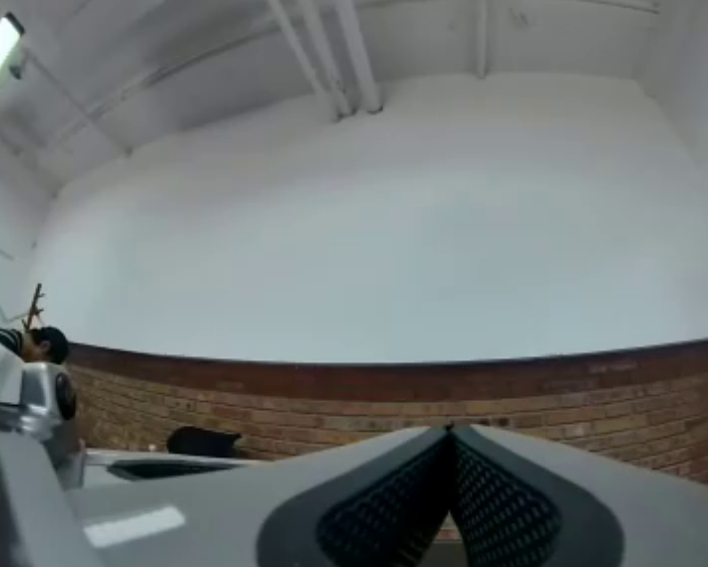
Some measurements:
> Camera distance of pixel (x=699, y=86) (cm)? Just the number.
64.4
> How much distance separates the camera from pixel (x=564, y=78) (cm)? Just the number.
128.3
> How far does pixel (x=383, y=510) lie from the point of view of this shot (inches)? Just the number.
3.0
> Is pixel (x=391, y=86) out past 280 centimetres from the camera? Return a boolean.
False
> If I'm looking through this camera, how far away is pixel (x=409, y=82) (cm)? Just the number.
162.1
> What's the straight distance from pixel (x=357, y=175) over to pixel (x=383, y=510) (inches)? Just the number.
57.7
